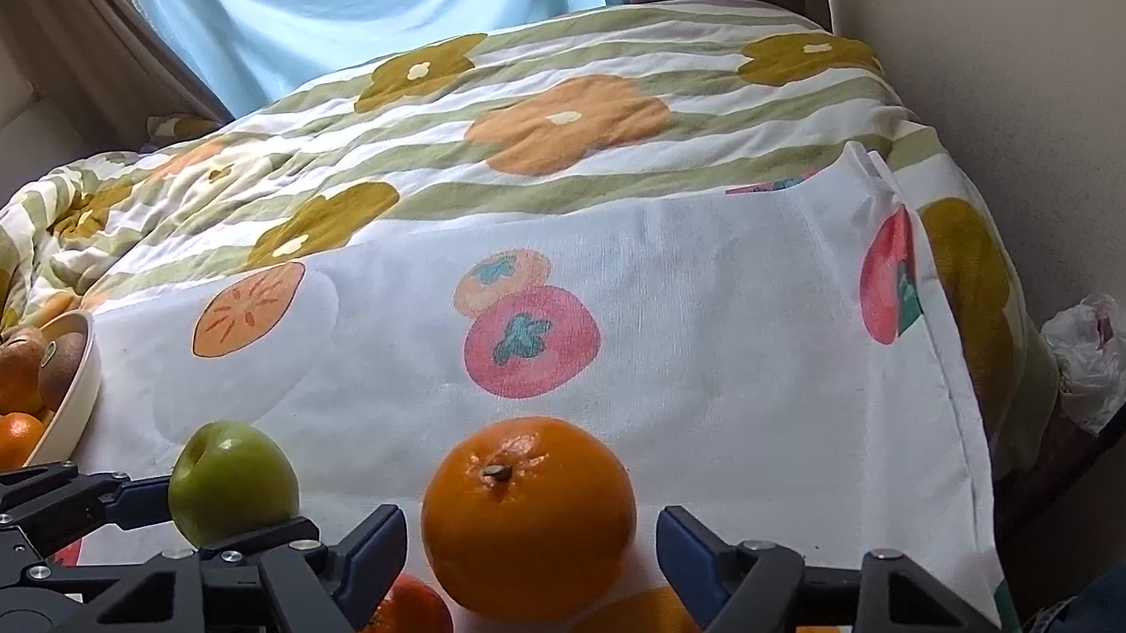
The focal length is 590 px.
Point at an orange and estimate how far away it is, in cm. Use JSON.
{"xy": [529, 510], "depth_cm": 12.8}
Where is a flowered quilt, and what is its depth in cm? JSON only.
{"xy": [621, 103], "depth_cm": 75.0}
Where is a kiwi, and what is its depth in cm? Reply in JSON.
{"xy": [63, 354], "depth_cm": 29.8}
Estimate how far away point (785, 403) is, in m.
0.195
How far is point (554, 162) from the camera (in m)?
0.695
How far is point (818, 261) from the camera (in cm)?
23.0
